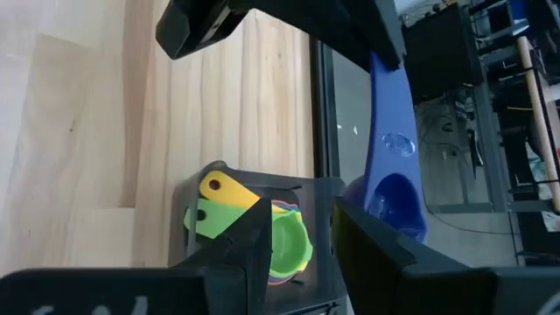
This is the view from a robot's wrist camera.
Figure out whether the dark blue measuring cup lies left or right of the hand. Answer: Right.
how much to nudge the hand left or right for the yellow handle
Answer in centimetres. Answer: Left: 6.2 cm.
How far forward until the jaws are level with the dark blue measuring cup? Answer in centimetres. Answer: 1.5 cm.
